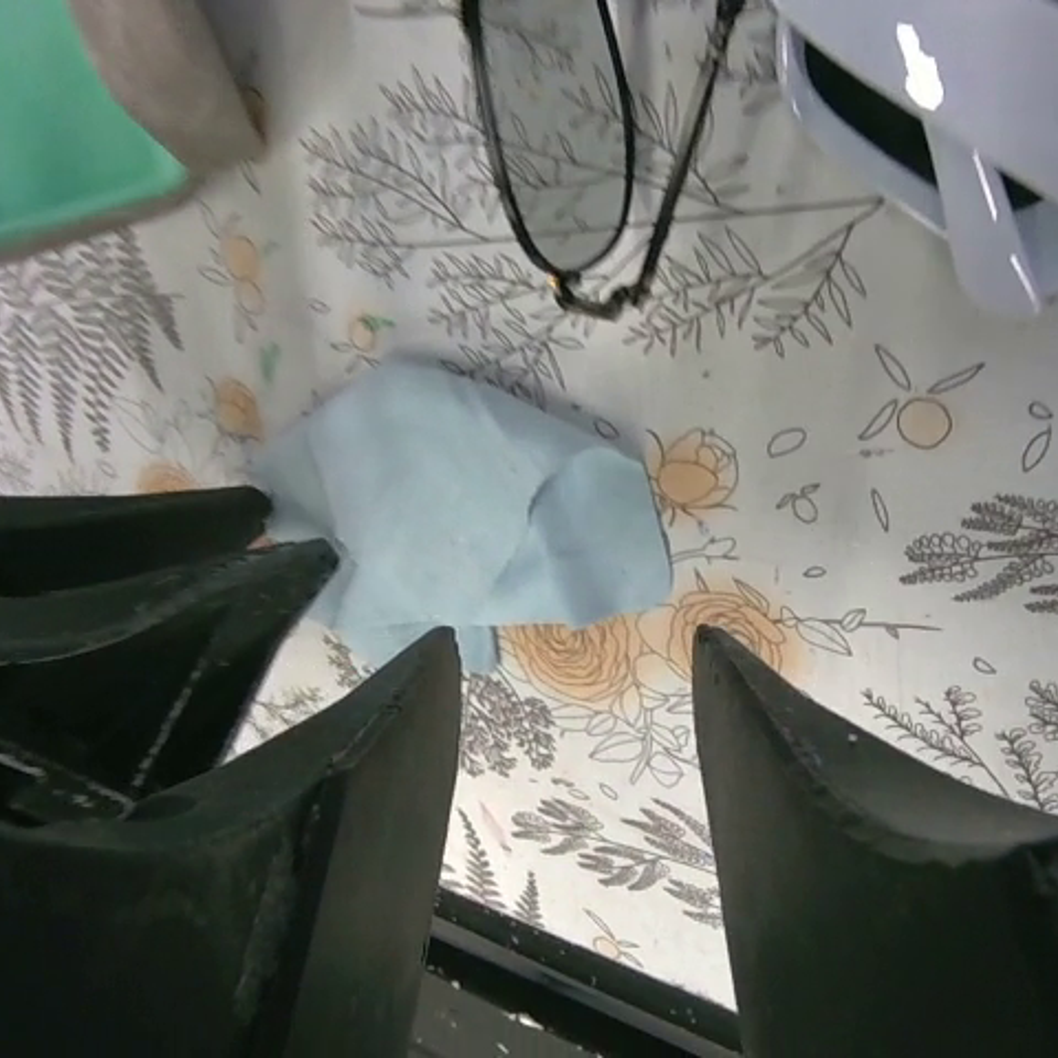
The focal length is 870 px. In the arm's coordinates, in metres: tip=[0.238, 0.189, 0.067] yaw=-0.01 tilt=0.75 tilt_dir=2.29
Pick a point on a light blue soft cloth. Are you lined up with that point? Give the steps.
Light blue soft cloth: at (477, 516)
Going straight down, the gripper lands at: (691, 562)
Gap right in the picture ≈ -0.054 m
Gap up in the picture ≈ 0.003 m
Picture right, in the arm's axes = (cos(yaw), sin(yaw)) = (cos(-0.01), sin(-0.01)) = (1.000, -0.010)
Picture up, in the arm's axes = (-sin(yaw), cos(yaw)) = (0.010, 1.000)
Move = gap right * picture right + gap up * picture up = -0.054 * (1.000, -0.010) + 0.003 * (0.010, 1.000) = (-0.054, 0.004) m
Target = tip + move = (0.238, 0.189) + (-0.054, 0.004) = (0.184, 0.193) m
Length of the move = sqrt((-0.054)^2 + 0.004^2) = 0.054 m
Lined up (within 0.02 m)? 0.054 >= 0.02, so no
